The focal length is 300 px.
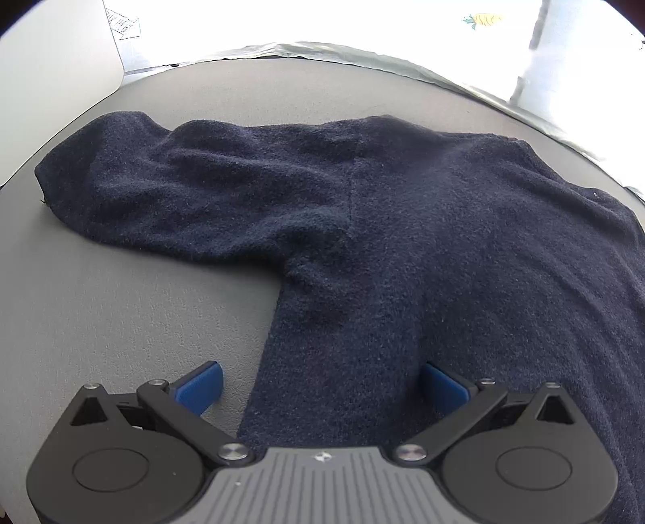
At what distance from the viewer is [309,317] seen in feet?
0.48

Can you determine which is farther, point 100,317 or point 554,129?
point 554,129

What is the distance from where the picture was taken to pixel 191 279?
0.564 ft

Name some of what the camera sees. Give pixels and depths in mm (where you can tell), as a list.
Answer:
- navy fleece sweater (423,242): 167 mm
- white panel (57,81)

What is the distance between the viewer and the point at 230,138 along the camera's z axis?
0.743 feet

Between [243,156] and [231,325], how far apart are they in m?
0.14

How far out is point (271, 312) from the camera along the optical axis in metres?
0.16

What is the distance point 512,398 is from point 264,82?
1.550 ft

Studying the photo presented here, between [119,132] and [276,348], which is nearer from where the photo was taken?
[276,348]

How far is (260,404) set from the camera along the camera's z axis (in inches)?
4.80

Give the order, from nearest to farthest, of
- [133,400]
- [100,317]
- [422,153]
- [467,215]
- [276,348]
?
[133,400], [276,348], [100,317], [467,215], [422,153]

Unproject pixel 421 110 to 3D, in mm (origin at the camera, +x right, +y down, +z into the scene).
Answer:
(127, -234, 321)

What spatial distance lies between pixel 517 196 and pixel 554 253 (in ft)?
0.20

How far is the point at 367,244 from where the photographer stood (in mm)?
169

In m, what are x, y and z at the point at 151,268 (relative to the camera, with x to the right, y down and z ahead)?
(-0.113, -0.015, 0.176)

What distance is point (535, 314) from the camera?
0.16 metres

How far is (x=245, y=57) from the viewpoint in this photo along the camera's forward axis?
1.424ft

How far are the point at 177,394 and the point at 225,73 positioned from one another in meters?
0.53
